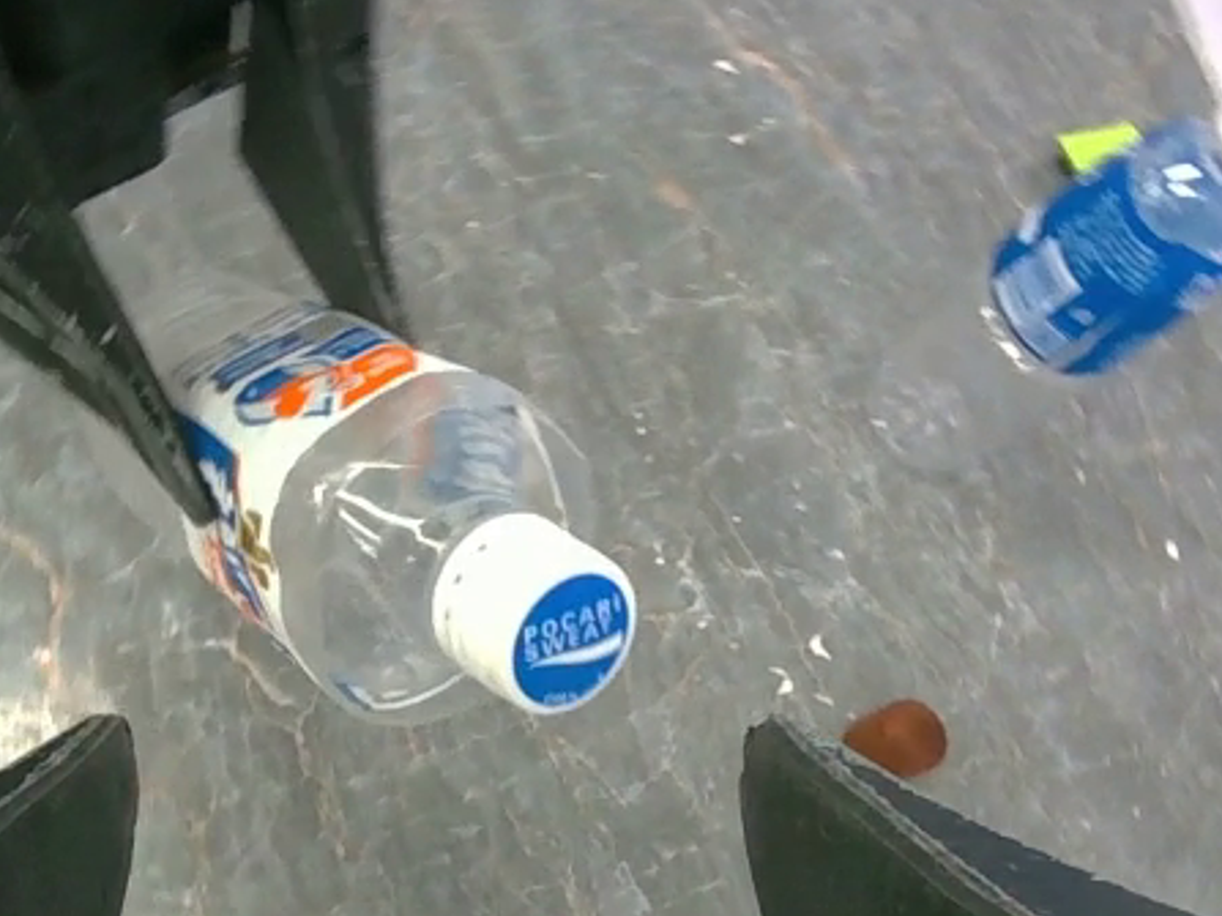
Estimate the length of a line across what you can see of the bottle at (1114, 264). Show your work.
True size ~ 6.1 cm
Edges: (1061, 191), (1163, 330)
Size in the image = sqrt((1163 - 1061)**2 + (330 - 191)**2) = 172 px
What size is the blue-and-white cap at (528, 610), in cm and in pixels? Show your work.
True size ~ 3.5 cm
Edges: (449, 560), (620, 669)
Size in the image = sqrt((620 - 449)**2 + (669 - 560)**2) = 203 px
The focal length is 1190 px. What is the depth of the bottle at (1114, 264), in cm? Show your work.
Depth = focal length * true size / size in the image = 1190 * 6.1 / 172 = 42.2 cm
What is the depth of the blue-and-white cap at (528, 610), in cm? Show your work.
Depth = focal length * true size / size in the image = 1190 * 3.5 / 203 = 20.5 cm
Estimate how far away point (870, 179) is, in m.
0.596
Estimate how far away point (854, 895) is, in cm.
10.7
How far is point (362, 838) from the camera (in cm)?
42.0
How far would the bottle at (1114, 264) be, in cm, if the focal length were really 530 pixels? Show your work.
Depth = focal length * true size / size in the image = 530 * 6.1 / 172 = 18.8 cm
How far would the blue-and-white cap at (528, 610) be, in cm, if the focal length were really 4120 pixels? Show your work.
Depth = focal length * true size / size in the image = 4120 * 3.5 / 203 = 71.0 cm
